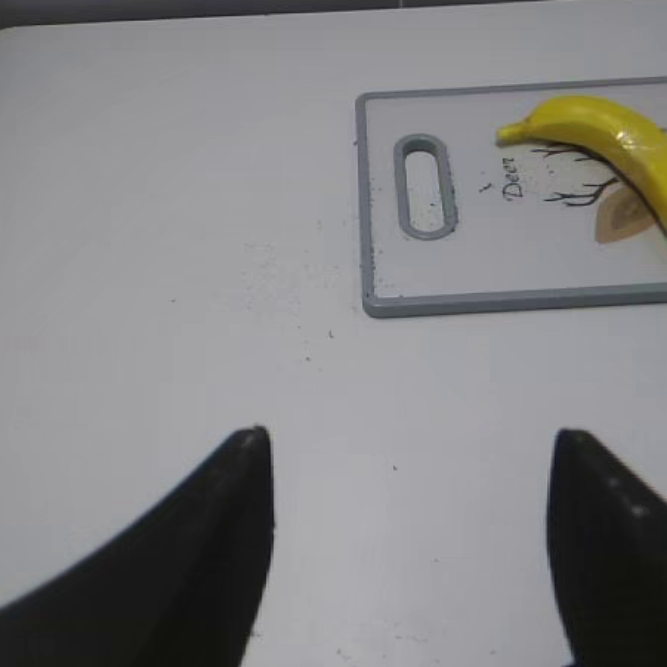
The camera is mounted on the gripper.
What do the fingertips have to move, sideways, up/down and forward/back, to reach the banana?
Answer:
13.6 centimetres right, 0.3 centimetres up and 41.9 centimetres forward.
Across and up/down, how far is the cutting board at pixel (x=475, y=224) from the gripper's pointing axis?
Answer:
Aligning the claw with the cutting board at pixel (x=475, y=224) in the end effector's frame takes 4.8 centimetres right and 5.8 centimetres down.
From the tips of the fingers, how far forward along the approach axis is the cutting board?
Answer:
Still 38.2 centimetres.
